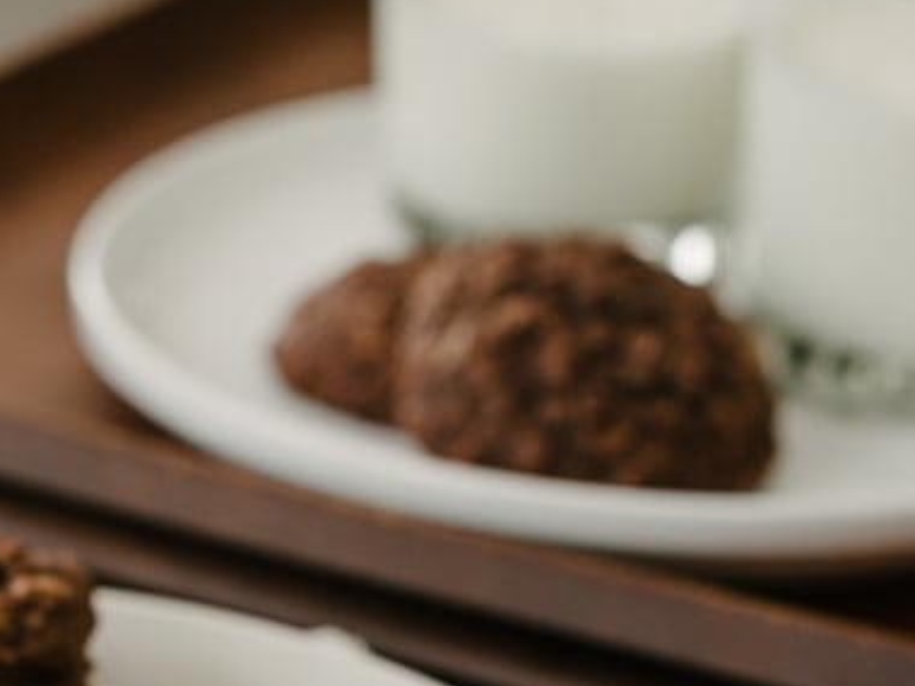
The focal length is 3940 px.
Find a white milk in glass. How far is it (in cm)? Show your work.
Position in the image: (559, 68)
Edges: (381, 78), (738, 58)
Size in the image = sqrt((738 - 381)**2 + (78 - 58)**2) = 358 px
Actual size ~ 7.0 cm
Distance = focal length * actual size / size in the image = 3940 * 7.0 / 358 = 77.0 cm
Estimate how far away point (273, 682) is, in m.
0.609
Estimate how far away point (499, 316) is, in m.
0.681
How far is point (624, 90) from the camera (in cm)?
76.0
